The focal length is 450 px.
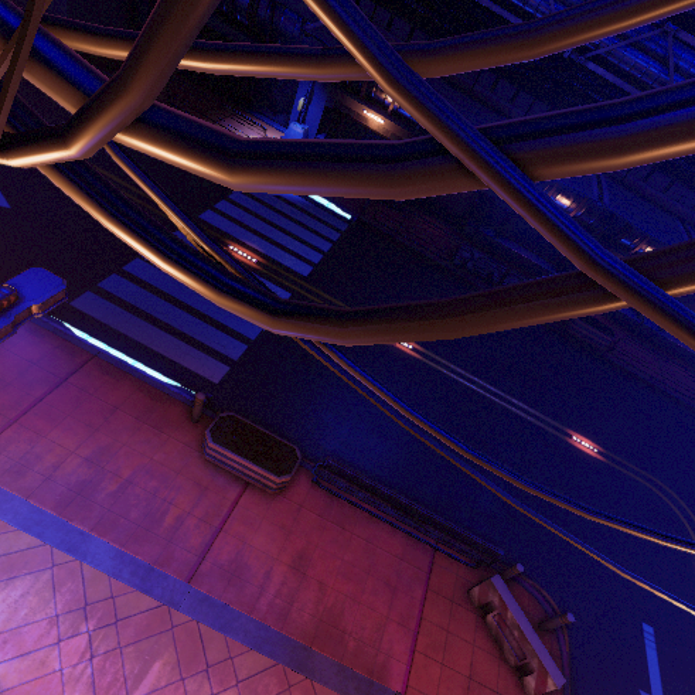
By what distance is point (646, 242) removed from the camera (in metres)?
21.7

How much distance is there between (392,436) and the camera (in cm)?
1360

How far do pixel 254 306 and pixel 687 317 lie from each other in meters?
1.90

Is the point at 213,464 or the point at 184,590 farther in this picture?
the point at 213,464

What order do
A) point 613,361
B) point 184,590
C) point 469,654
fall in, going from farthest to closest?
point 613,361 > point 469,654 > point 184,590

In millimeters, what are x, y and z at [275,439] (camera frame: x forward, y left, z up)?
(10963, 1754, -2284)

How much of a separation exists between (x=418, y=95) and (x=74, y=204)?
56.4 ft

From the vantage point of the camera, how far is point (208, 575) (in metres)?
9.10

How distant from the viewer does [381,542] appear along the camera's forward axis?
35.8ft

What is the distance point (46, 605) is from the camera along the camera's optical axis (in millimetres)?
7866

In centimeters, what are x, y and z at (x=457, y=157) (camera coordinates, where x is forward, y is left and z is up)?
(143, -34, 57)

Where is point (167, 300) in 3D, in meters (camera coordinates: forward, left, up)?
(14.03, 5.45, 1.36)

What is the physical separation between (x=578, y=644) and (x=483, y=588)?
11.1ft

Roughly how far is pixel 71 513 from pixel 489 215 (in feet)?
71.9

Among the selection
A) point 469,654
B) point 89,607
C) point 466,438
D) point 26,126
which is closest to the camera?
point 26,126

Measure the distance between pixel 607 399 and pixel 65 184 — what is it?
70.2ft

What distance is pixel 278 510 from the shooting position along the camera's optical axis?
10.6 meters

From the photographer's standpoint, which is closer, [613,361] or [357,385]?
[357,385]

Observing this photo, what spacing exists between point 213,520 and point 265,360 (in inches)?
207

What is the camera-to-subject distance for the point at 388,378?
50.0 feet

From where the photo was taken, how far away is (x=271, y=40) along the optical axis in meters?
22.8

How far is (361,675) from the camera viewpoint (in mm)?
8773

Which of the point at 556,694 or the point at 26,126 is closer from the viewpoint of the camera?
the point at 26,126
